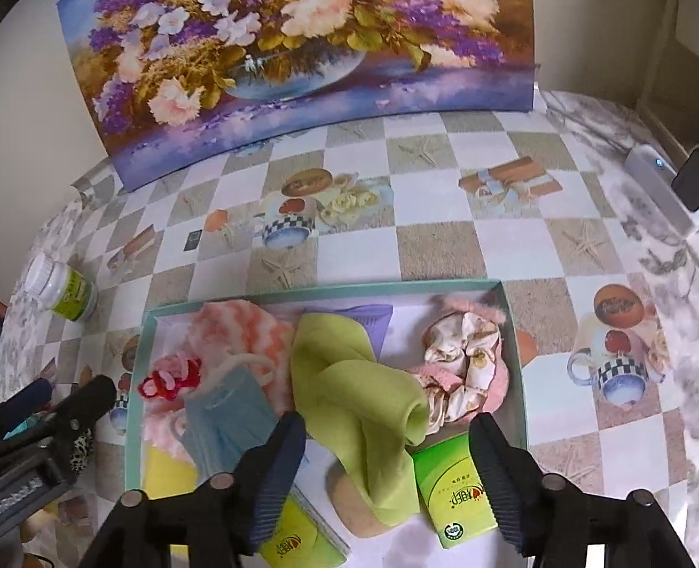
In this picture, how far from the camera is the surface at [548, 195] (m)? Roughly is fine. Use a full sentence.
From the viewpoint of this photo, the surface at [548, 195] is 0.26 metres away.
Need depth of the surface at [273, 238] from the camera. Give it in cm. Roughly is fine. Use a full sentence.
The distance from the camera to the surface at [273, 238] is 30 centimetres.
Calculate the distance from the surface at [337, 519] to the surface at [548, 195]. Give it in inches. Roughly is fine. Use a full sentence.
In the real scene, the surface at [337, 519] and the surface at [548, 195] are separated by 13 inches, point to point.
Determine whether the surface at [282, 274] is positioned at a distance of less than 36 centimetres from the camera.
yes
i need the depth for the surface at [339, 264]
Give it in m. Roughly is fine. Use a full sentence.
From the lens, the surface at [339, 264] is about 0.27 metres away.
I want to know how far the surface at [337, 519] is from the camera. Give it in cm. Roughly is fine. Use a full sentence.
The distance from the camera to the surface at [337, 519] is 17 centimetres.
